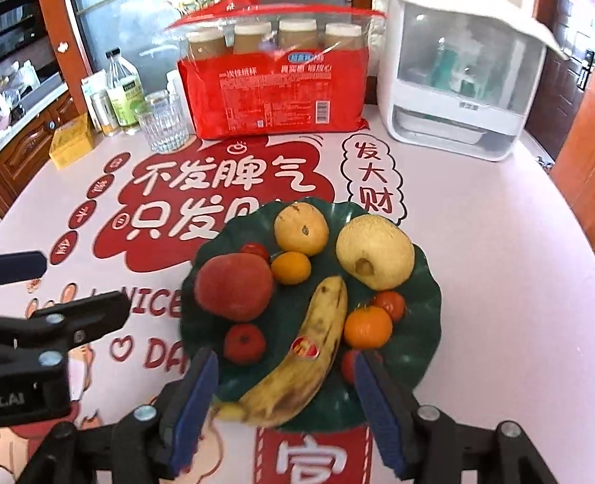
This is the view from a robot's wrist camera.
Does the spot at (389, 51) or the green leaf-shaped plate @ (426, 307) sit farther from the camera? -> The spot at (389, 51), by depth.
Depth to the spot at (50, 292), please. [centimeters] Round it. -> The spot at (50, 292) sits about 29 centimeters away.
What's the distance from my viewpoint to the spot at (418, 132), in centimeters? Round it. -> Estimated at 45 centimeters.
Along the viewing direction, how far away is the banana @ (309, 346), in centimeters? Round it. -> About 21 centimeters from the camera.
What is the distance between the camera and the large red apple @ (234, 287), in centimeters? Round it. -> It's roughly 23 centimeters from the lens.
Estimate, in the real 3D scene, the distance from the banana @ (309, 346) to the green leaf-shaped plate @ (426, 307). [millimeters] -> They're about 114 millimeters apart.
